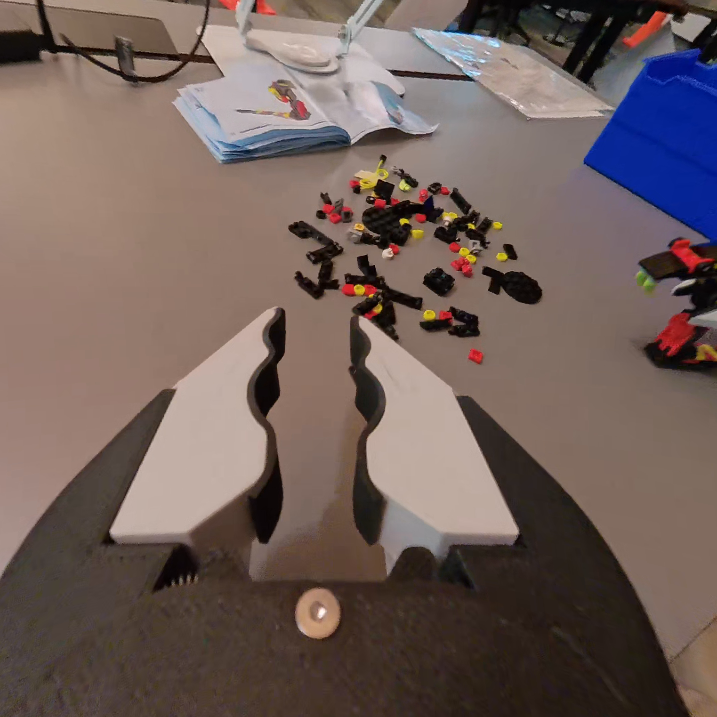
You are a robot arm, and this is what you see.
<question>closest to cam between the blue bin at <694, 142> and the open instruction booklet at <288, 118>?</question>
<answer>The open instruction booklet</answer>
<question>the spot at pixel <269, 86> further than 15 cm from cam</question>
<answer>Yes</answer>
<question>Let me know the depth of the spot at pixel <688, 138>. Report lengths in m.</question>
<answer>Approx. 0.416 m</answer>
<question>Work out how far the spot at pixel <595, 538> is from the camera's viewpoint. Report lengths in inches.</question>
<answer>Approx. 2.7 in</answer>
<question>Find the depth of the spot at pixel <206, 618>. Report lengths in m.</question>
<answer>Approx. 0.048 m</answer>
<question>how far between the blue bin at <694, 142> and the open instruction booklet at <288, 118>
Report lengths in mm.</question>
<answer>Approx. 407 mm</answer>
